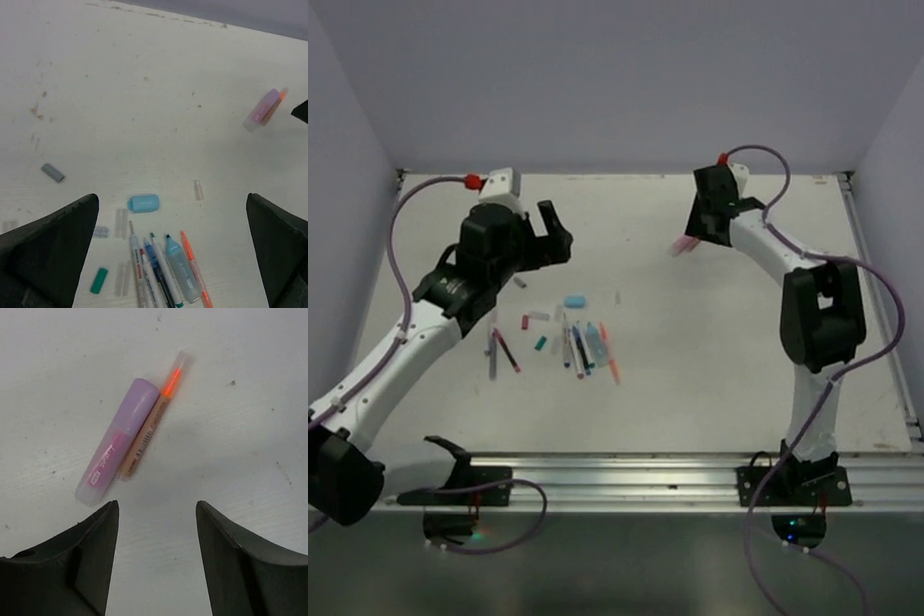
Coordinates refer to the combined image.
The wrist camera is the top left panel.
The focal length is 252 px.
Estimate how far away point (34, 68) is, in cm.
37.8
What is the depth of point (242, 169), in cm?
46.3
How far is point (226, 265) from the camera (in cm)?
40.3
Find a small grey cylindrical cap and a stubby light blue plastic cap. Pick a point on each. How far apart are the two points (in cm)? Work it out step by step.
Small grey cylindrical cap: pixel (53, 172), depth: about 34.2 cm
Stubby light blue plastic cap: pixel (143, 204), depth: about 36.7 cm
Difference across the image: about 12.8 cm
Depth difference = 36.7 - 34.2 = 2.5 cm
Straight-line distance = sqrt(difference across the image^2 + depth difference^2) = sqrt(12.8^2 + 2.5^2) = 13.0 cm
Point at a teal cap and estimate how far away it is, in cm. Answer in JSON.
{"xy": [99, 281], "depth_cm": 32.8}
